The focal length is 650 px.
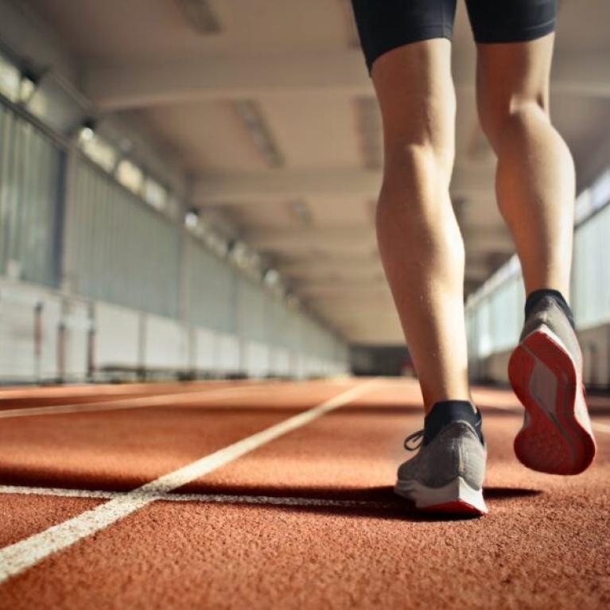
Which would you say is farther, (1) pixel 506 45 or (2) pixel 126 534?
(1) pixel 506 45

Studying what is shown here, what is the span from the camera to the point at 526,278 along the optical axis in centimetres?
135

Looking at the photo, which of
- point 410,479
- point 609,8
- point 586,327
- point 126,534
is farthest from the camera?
point 586,327

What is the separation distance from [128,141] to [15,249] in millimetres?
4767

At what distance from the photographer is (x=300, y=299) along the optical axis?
3747 cm

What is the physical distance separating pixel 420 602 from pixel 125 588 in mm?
305

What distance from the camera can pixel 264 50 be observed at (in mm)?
10523

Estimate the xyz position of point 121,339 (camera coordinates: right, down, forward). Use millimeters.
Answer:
(-3884, 740, 13711)

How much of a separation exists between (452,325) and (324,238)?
20.7m

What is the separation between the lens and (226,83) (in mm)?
10617

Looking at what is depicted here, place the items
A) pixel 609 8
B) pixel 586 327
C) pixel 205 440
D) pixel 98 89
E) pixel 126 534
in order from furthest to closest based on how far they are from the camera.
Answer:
pixel 586 327 → pixel 98 89 → pixel 609 8 → pixel 205 440 → pixel 126 534

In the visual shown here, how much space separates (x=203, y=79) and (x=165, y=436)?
9333mm

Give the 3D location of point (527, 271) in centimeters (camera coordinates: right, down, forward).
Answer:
(46, -7, 135)

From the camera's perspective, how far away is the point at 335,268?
89.7 feet

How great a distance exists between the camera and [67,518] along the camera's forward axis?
100 cm

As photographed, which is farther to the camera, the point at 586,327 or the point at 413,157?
the point at 586,327

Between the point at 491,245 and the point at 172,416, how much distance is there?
63.8ft

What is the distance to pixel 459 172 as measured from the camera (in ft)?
52.2

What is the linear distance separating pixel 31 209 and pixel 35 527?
404 inches

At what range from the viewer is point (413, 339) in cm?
121

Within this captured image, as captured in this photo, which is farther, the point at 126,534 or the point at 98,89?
the point at 98,89

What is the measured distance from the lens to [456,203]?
1781 cm

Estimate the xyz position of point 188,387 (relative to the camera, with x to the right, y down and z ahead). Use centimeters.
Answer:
(-189, 134, 1051)
